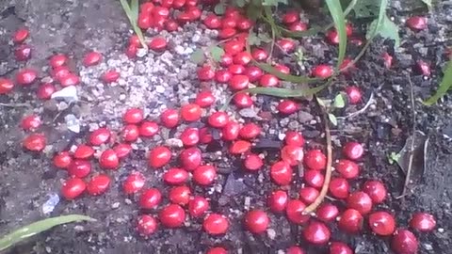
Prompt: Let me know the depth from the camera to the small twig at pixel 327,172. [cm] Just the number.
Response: 37.8

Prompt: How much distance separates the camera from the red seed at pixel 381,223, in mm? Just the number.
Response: 363

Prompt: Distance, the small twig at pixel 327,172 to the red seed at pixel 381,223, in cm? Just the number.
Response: 2.7

